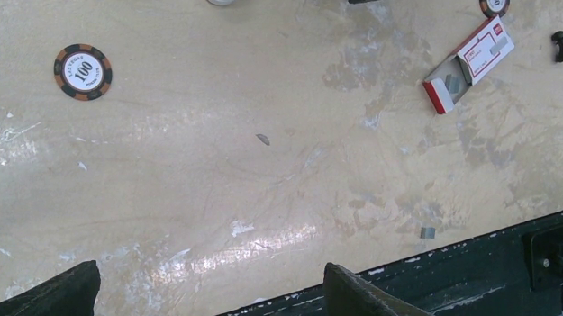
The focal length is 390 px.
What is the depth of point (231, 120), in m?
0.320
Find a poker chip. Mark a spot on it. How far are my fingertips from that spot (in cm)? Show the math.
Where the fingertips would meet: at (211, 270), depth ≈ 14.8 cm
Poker chip: at (81, 64), depth ≈ 27.9 cm
Forward = object depth − fingertip depth = 27.9 − 14.8 = 13.1 cm
Right of the fingertips ≈ -10.1 cm
Down from the fingertips ≈ -12.7 cm
Straight-line distance = √(forward² + right² + down²) = √(13.1² + (-10.1)² + (-12.7)²) = 20.9 cm
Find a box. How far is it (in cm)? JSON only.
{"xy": [487, 46], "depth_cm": 38.6}
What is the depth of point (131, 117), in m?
0.295
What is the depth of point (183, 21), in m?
0.300
